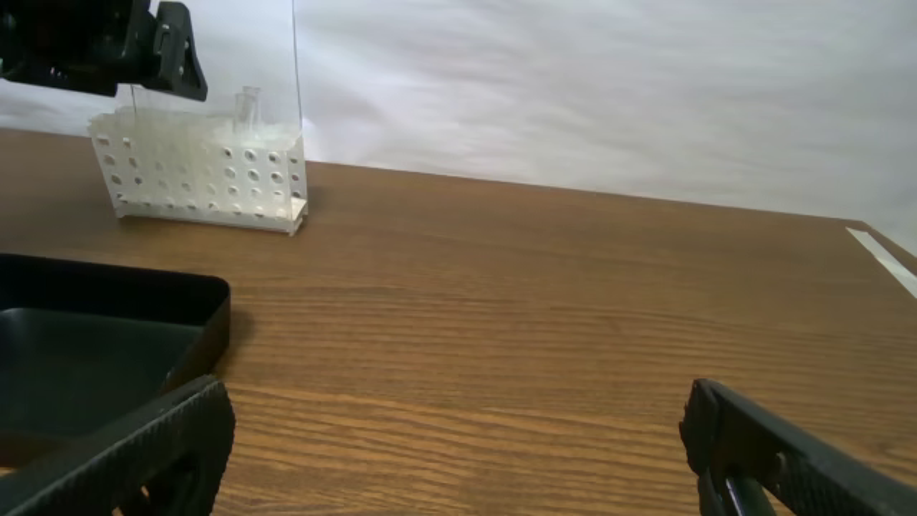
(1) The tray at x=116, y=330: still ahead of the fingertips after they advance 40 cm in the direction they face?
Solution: no
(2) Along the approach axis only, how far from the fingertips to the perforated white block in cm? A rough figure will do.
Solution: 36
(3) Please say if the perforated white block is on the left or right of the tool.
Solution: left
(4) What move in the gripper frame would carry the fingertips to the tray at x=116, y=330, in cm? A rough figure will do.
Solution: left: 25, then down: 13, then forward: 20
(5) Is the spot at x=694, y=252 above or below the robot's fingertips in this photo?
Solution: above
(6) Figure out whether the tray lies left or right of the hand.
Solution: left
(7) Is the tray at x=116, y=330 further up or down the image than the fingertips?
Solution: up
